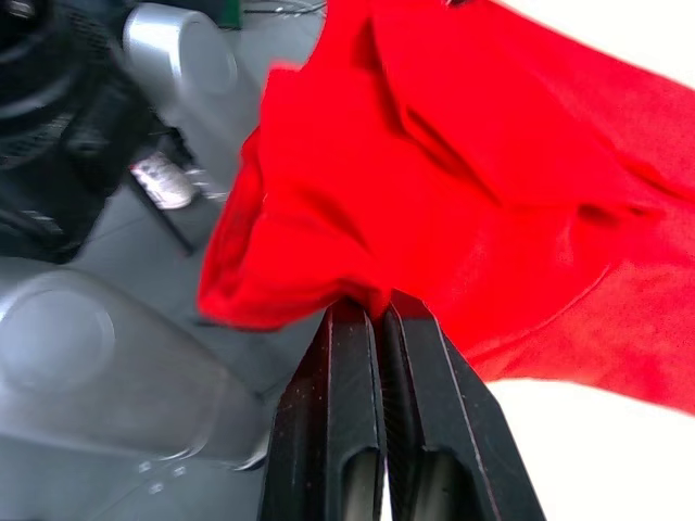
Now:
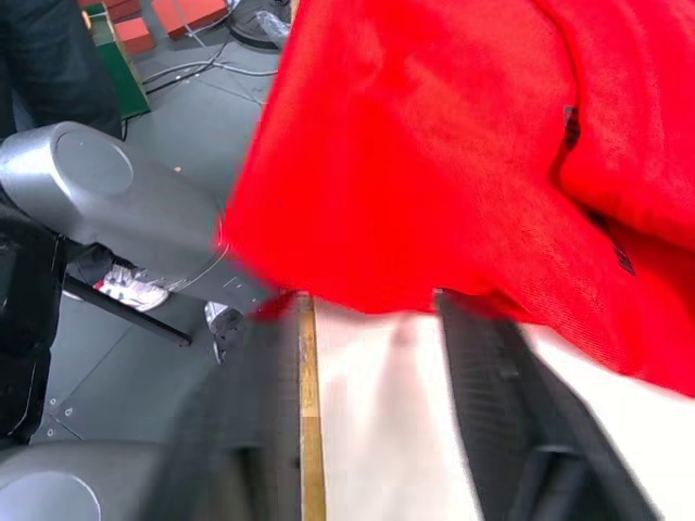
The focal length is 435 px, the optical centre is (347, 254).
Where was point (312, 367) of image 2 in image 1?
hidden
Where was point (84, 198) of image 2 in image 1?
[187, 85]
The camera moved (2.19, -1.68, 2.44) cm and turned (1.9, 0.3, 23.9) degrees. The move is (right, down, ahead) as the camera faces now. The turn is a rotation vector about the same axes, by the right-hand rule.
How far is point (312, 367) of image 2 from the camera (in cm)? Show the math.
In image 1: hidden, so can't triangulate
Estimated depth ≈ 11.5 cm
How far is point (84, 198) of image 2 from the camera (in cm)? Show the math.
In image 1: (187, 85)
Lens distortion: small
Without the rotation = (187, 85) rotated by (-1.9, -0.3, -23.9) degrees = (135, 179)
Disparity in x = 135 - 84 = 51 px
Pixels from centre = 135 - 347 = -212 px
Depth = (focal length * move right - pixels from centre * move ahead) / disparity = (435 * 2.19 - (-212) * 2.44) / 51 = (952.65 - (-517.28)) / 51 = 1469.93 / 51 = 28.8 cm
